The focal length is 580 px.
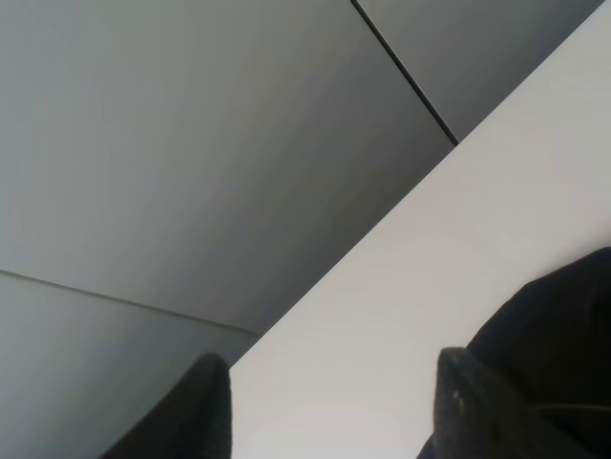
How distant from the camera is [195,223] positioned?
622mm

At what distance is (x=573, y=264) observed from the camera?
0.466m

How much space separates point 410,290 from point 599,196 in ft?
0.580

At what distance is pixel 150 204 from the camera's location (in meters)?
0.572

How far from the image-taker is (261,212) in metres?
0.667

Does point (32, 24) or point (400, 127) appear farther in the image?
point (400, 127)

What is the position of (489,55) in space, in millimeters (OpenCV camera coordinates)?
(213, -196, 676)

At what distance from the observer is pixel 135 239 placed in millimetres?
590

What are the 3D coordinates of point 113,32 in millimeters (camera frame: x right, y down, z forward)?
(-146, -148, 447)

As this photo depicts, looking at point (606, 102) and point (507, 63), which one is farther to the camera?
point (507, 63)

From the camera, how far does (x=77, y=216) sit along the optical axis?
0.533 metres

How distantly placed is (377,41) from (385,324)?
0.940ft

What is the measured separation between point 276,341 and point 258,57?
0.283 m

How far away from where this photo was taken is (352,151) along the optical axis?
685 millimetres

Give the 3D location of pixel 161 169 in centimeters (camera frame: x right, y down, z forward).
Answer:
(-13.5, -5.4, 55.3)

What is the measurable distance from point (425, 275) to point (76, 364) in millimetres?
400

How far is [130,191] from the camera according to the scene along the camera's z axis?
549mm

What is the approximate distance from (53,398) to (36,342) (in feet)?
0.350

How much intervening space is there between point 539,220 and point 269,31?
0.948ft

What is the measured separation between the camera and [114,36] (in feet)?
1.476
